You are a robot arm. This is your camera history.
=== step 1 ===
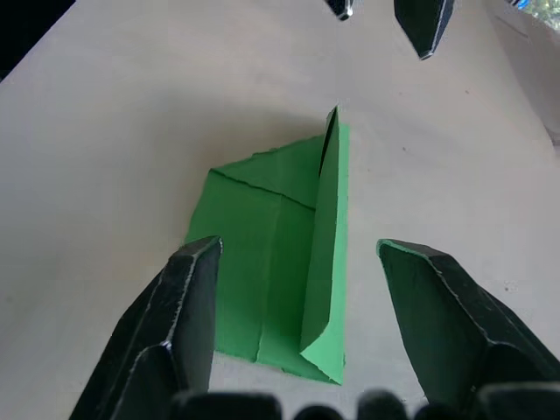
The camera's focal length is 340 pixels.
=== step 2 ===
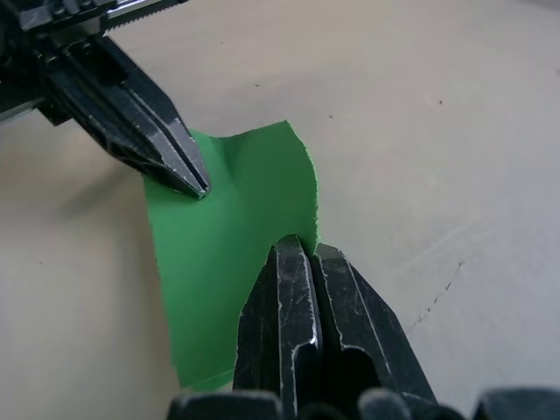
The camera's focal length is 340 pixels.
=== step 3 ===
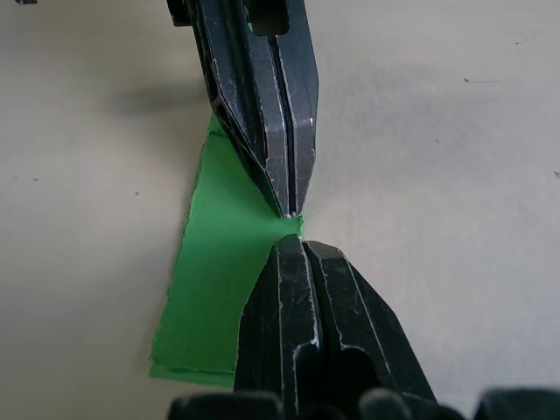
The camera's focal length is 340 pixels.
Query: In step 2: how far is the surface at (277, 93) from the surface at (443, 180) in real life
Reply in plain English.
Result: Somewhere around 9.7 cm.
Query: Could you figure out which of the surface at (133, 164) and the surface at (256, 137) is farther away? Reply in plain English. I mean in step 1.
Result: It would be the surface at (256, 137).
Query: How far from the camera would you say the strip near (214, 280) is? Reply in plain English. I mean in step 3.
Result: The depth is 10.0 cm.
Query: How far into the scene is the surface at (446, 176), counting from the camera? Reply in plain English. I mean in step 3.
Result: It's roughly 12.2 cm from the lens.
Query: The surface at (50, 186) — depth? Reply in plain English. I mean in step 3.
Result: It's about 11.5 cm away.
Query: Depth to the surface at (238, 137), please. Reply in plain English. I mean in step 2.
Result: Roughly 14.7 cm.
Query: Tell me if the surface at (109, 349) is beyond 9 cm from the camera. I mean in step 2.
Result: Yes
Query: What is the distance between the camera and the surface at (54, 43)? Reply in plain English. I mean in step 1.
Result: 15.3 cm or so.
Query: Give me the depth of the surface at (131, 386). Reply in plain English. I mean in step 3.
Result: About 8.5 cm from the camera.
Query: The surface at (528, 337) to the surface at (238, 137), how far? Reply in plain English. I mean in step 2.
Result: I get 12.3 cm.
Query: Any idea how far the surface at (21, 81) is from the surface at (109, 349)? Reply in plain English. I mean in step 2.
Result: Approximately 10.3 cm.
